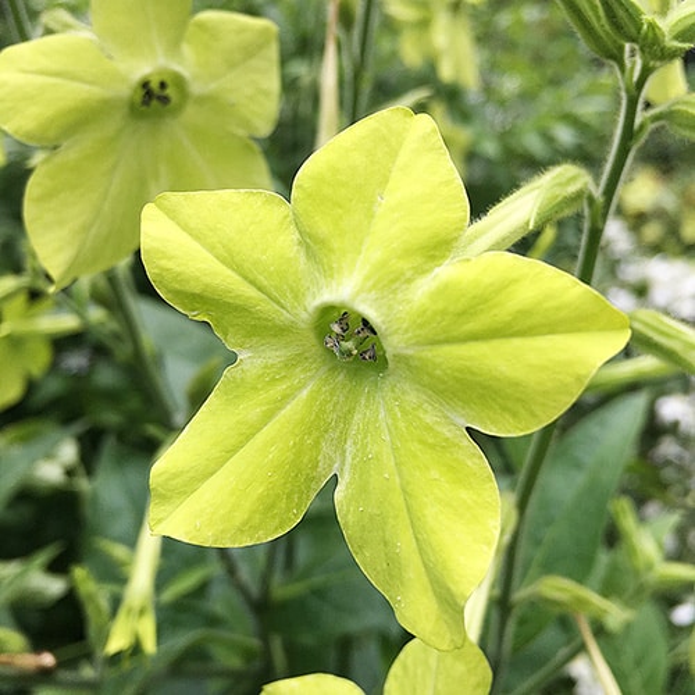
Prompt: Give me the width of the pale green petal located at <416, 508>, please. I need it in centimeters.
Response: 1.6 centimeters.

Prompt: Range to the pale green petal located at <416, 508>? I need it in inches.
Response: 5.6 inches.

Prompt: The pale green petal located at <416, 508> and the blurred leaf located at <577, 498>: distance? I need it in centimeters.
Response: 10.4 centimeters.

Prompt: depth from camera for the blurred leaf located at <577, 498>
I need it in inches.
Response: 9.5 inches.

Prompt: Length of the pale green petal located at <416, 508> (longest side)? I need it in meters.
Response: 0.028 meters.

